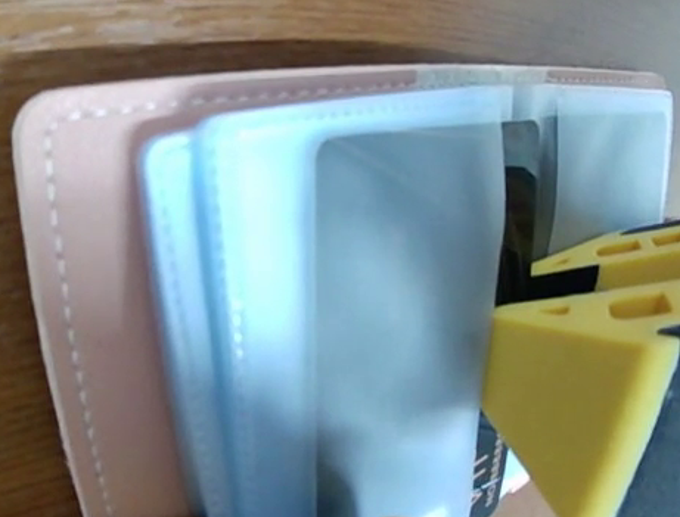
[request] How far does the camera sit from the point at (586, 339)?
[reply] 7.8 cm or so.
[request] Give me the range from the camera to the point at (118, 254).
[reply] 6.9 cm from the camera.
[request] Could you work out the distance between the point at (118, 254) and the point at (494, 407)?
[reply] It comes to 6.5 cm.
[request] Pick the nearer of the point at (494, 407) and the point at (52, 18).
[reply] The point at (52, 18), by the look of it.
